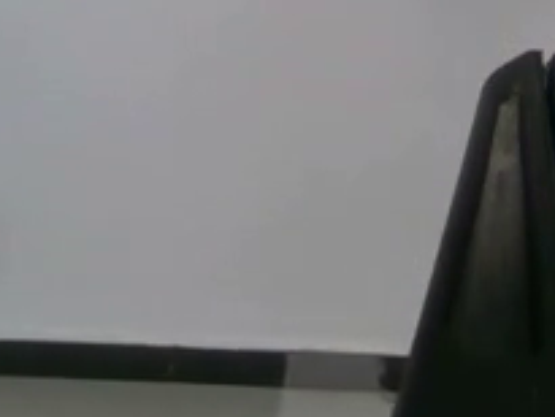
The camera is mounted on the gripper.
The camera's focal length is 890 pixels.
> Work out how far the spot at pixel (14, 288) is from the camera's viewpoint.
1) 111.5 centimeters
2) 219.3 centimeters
1
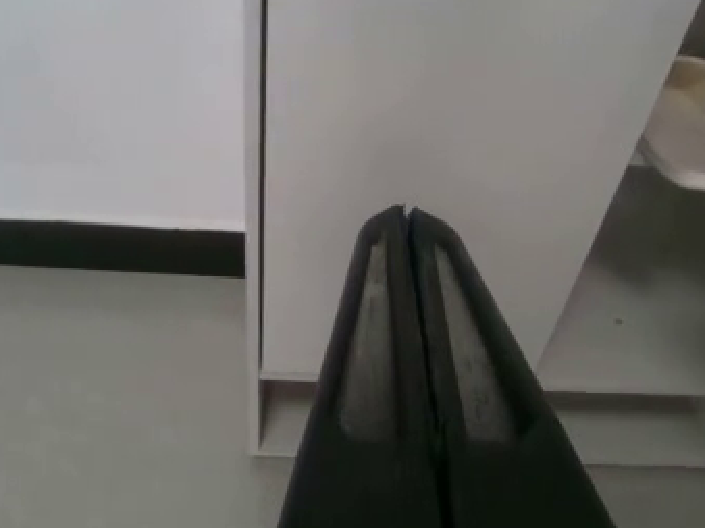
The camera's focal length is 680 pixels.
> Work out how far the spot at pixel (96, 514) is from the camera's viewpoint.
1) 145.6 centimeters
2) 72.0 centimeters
2
